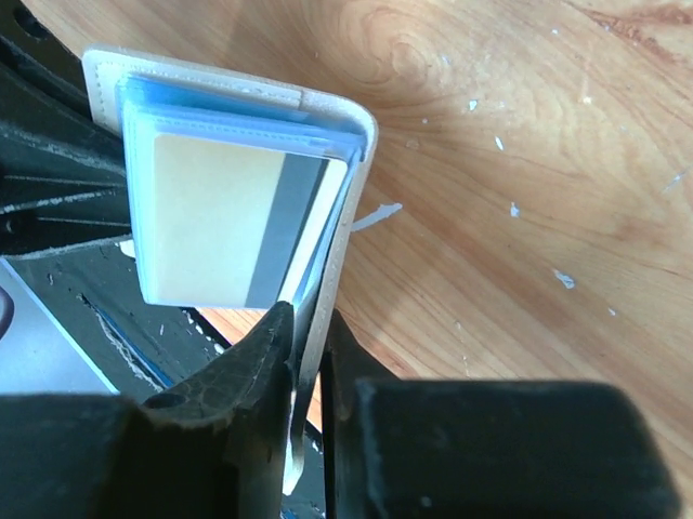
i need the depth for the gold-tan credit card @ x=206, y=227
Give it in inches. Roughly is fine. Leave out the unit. 6
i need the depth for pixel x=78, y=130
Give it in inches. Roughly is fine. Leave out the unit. 5
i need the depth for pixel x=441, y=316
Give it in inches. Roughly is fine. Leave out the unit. 7
